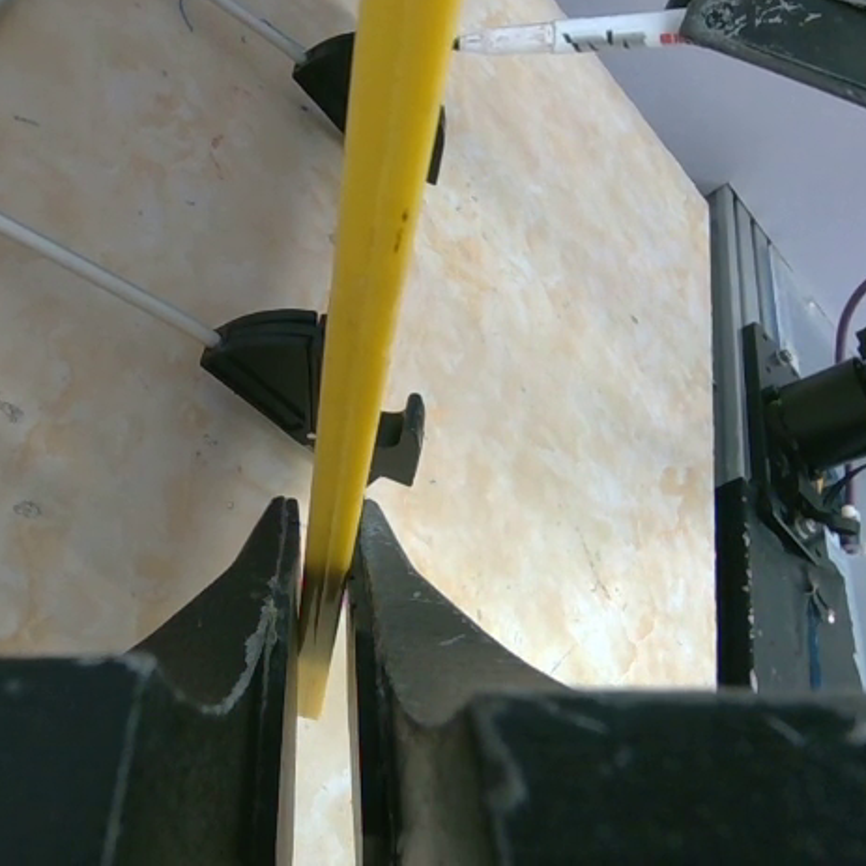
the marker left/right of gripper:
right
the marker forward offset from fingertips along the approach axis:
16.6 cm
